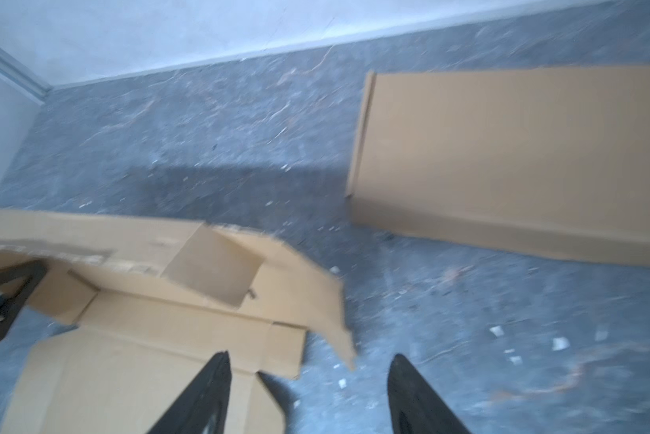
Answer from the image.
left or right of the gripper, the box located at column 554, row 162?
right
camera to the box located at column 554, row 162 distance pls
0.233 metres
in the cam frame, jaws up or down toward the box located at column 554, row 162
up
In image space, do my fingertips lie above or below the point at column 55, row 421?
above
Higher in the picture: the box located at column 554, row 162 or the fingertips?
the box located at column 554, row 162
